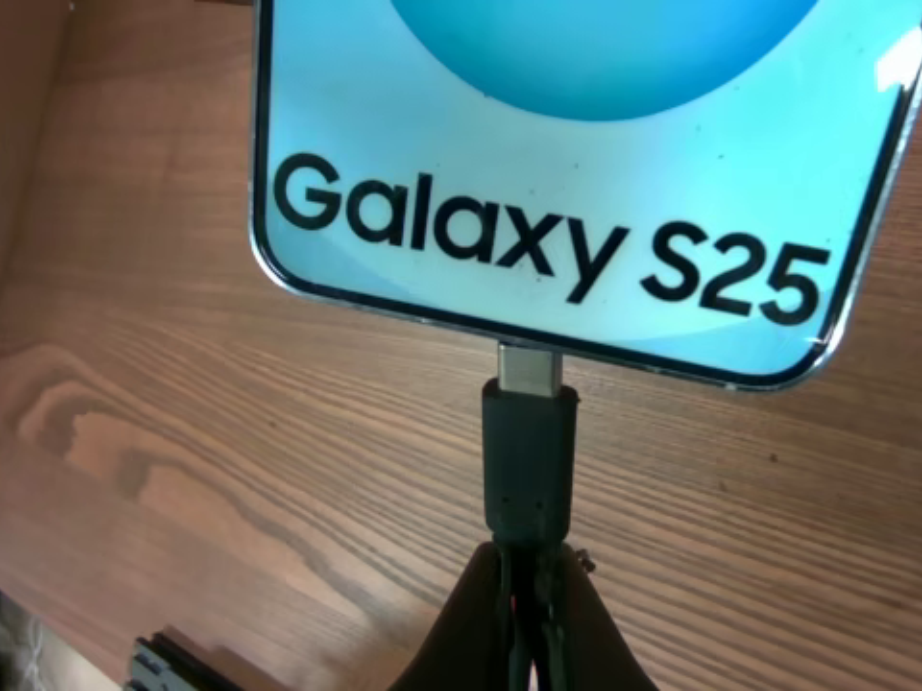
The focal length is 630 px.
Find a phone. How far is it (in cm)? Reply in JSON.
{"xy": [573, 175], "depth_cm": 6.7}
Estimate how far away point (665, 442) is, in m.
0.322
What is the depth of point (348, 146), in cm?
7.1
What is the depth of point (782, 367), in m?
0.069
